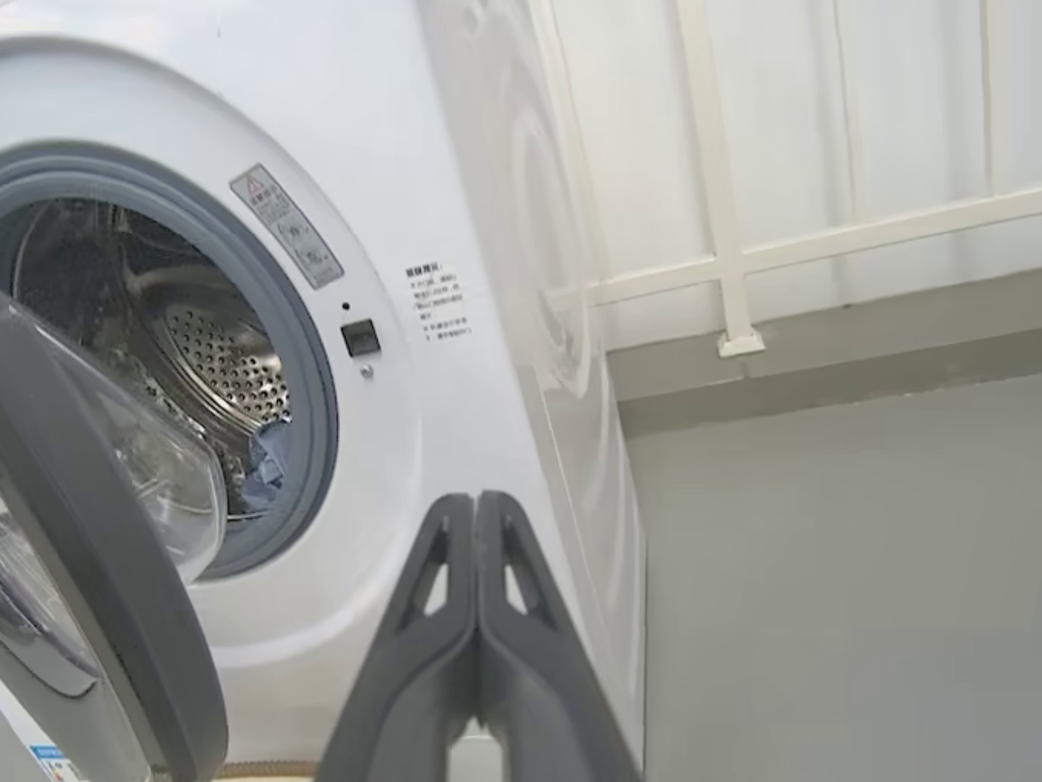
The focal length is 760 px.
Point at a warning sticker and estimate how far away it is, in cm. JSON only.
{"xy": [257, 191], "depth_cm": 44.1}
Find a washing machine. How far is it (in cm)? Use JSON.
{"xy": [92, 99], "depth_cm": 43.7}
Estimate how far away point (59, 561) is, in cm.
26.8
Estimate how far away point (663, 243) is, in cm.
116.2
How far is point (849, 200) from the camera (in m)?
1.09
